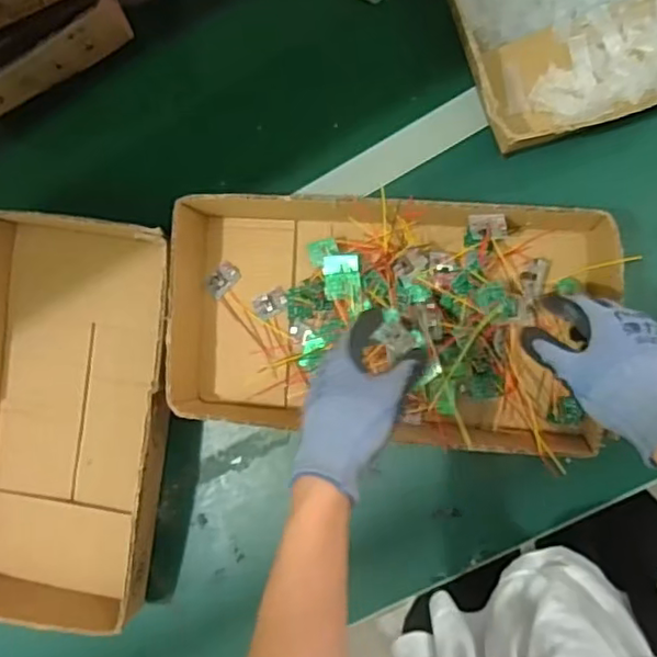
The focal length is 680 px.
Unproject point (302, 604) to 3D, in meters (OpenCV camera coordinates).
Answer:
(-0.016, 0.172, 0.414)

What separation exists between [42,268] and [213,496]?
31.4cm

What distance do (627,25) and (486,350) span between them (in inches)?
13.21

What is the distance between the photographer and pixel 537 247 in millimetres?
672

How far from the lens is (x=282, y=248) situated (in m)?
0.73

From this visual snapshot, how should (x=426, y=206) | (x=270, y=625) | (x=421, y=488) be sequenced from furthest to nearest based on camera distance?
(x=421, y=488), (x=426, y=206), (x=270, y=625)

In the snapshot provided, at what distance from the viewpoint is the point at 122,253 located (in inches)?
28.73

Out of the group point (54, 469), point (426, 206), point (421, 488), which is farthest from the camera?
point (54, 469)

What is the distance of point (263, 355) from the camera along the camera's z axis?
722 millimetres

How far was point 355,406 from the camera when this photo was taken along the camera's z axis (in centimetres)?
48.1

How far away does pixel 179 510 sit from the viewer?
29.69 inches

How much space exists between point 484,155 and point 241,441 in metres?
0.40

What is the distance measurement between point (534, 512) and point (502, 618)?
20.5 centimetres

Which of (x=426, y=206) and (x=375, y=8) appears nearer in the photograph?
(x=426, y=206)

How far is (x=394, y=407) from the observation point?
0.48 m

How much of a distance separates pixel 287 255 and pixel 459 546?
356 millimetres

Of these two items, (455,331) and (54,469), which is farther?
(54,469)

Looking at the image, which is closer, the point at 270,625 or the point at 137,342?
the point at 270,625

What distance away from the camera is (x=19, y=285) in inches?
30.50

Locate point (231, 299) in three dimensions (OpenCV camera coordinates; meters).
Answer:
(-0.102, -0.029, 0.736)

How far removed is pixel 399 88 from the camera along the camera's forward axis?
2.447 feet

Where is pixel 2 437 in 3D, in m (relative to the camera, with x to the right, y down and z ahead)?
(-0.368, 0.125, 0.781)

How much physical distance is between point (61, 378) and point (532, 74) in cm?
59.5
